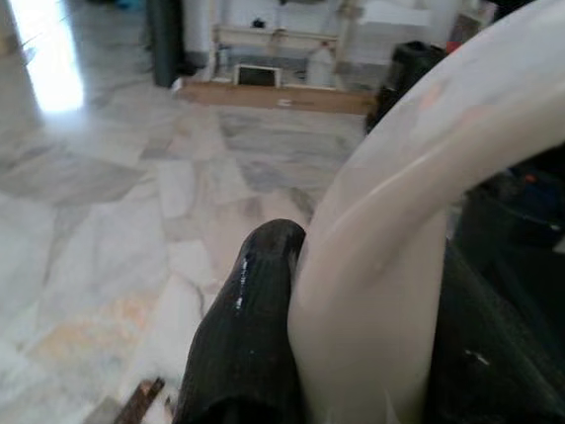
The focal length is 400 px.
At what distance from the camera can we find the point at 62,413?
0.719 metres

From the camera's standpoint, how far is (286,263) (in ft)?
0.215

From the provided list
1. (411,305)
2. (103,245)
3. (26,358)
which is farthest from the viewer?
(103,245)

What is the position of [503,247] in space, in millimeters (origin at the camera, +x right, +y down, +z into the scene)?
(457, 74, 837)

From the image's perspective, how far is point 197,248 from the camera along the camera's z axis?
1.076 m

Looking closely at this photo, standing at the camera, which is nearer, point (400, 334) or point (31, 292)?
point (400, 334)

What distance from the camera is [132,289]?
3.116ft

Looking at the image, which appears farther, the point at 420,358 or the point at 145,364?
the point at 145,364

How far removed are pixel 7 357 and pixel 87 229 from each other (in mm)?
387

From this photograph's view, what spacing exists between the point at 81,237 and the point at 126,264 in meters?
0.172

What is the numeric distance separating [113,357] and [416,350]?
88.4cm

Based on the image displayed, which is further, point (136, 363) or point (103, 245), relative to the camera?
point (103, 245)

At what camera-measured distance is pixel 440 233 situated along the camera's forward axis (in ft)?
0.199

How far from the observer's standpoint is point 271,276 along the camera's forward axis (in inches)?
2.45

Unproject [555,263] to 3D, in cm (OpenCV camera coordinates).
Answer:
(55.5, 10.4, 82.4)

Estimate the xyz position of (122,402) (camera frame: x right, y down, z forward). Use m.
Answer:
(-0.300, 0.358, 0.742)

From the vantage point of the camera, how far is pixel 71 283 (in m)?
0.944

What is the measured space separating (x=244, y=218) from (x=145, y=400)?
588mm

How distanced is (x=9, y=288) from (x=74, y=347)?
24.6cm

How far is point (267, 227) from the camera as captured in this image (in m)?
0.091

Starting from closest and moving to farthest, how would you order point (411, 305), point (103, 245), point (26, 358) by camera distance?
point (411, 305)
point (26, 358)
point (103, 245)

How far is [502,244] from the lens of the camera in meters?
0.986

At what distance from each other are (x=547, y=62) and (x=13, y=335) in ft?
3.352
